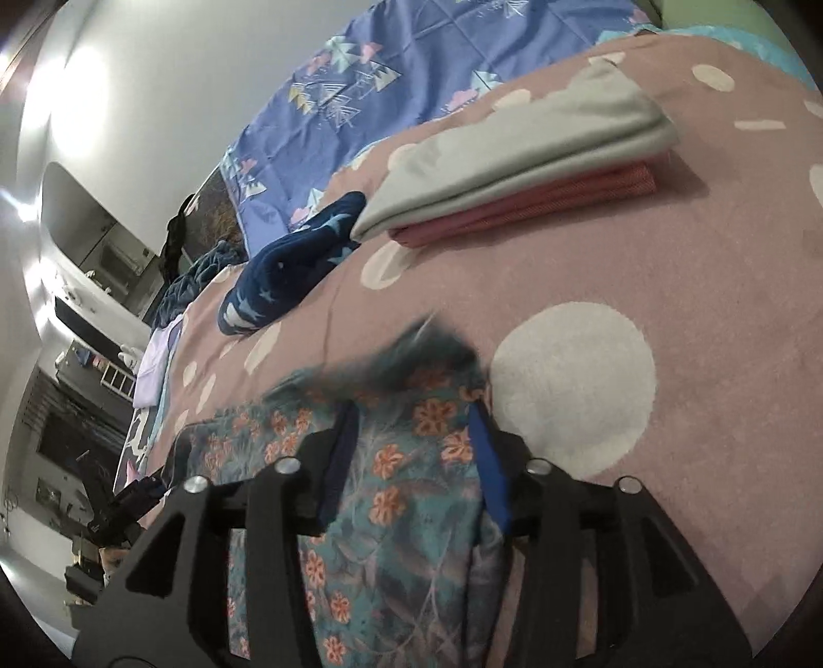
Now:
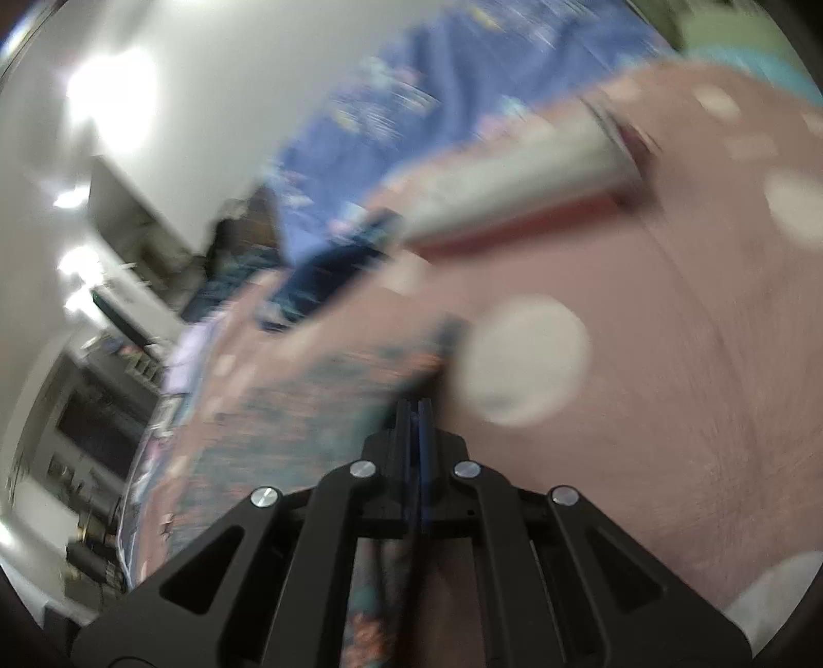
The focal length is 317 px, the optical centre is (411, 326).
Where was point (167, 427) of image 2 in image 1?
[138, 445]
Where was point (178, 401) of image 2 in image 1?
[145, 415]
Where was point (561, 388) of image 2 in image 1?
[616, 418]
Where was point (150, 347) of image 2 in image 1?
[118, 356]
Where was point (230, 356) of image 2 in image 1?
[191, 364]
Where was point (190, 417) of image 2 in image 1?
[158, 434]
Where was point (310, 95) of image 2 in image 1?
[262, 78]
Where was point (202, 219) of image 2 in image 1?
[163, 218]
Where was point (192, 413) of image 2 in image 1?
[160, 429]
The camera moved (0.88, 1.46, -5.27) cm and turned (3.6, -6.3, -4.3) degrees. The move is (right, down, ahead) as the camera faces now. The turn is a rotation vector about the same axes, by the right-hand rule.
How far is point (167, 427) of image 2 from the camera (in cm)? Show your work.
Same point in image 1: (138, 445)
Lens distortion: too large to triangulate
Depth ≈ 74.0 cm
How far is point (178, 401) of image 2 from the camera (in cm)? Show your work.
Same point in image 1: (145, 415)
Lens distortion: too large to triangulate
Depth ≈ 83.4 cm
